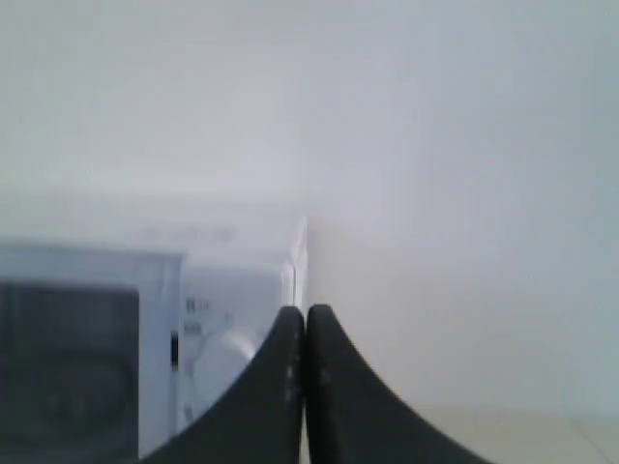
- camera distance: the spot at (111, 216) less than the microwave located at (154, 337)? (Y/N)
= N
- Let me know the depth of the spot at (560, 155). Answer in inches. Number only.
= 24.7
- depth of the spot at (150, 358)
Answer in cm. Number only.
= 35.1
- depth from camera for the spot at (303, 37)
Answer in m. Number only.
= 0.614
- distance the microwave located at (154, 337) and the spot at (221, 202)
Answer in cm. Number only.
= 32.7
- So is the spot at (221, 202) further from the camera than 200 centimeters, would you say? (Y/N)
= N
